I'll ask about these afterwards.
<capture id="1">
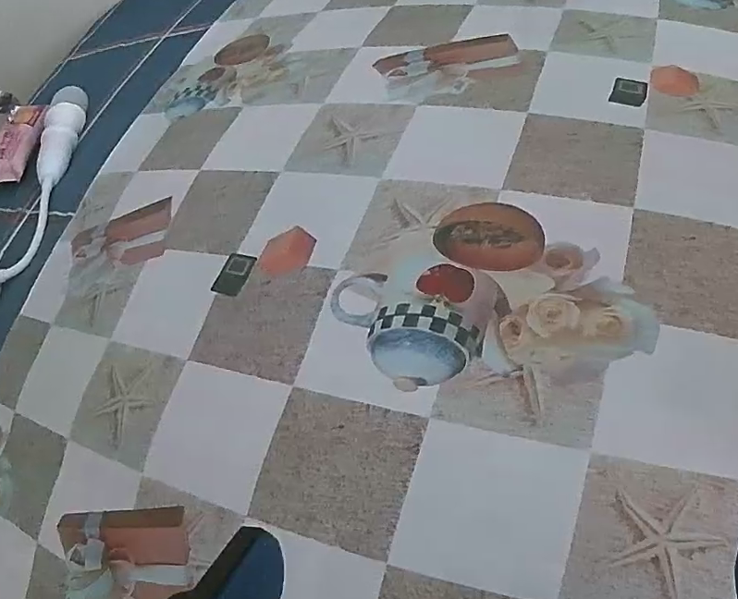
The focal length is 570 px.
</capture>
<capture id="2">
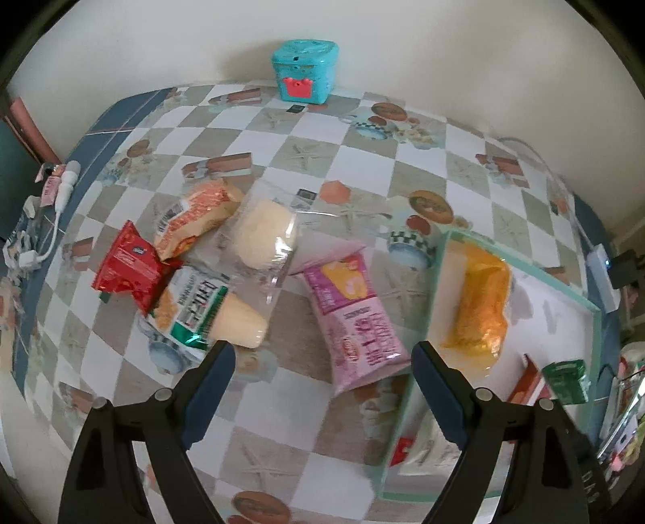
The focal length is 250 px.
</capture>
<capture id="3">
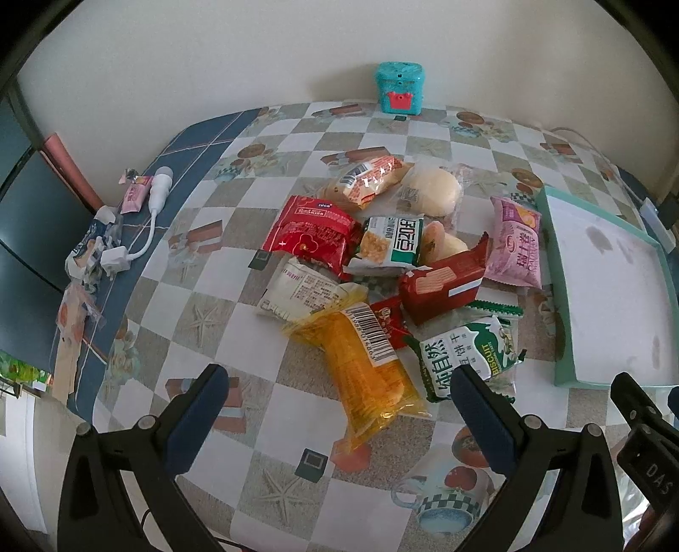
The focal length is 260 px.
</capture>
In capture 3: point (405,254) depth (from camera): 0.209 meters
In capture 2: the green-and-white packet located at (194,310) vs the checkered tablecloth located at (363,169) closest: the green-and-white packet
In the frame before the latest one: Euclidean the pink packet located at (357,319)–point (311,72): 0.303 meters
